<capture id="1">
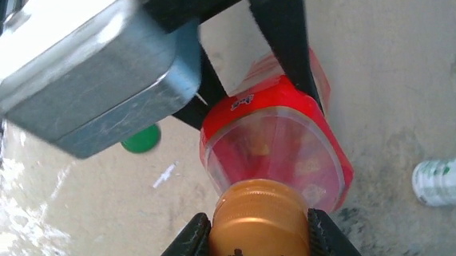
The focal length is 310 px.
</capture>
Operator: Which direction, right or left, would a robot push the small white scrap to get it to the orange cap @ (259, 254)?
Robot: Right
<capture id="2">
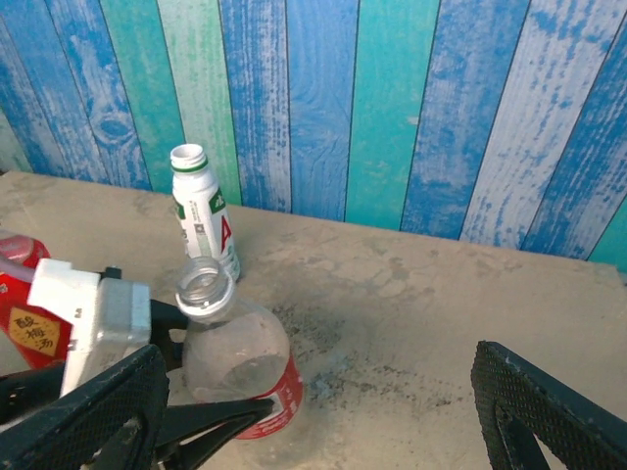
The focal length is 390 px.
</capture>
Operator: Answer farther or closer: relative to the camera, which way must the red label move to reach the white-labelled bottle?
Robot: Farther
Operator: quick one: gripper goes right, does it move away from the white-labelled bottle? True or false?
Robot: True
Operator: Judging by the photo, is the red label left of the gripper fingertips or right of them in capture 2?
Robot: Left
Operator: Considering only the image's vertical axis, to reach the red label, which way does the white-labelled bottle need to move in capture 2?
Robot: Down
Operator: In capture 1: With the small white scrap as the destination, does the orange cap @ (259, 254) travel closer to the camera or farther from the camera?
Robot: Farther
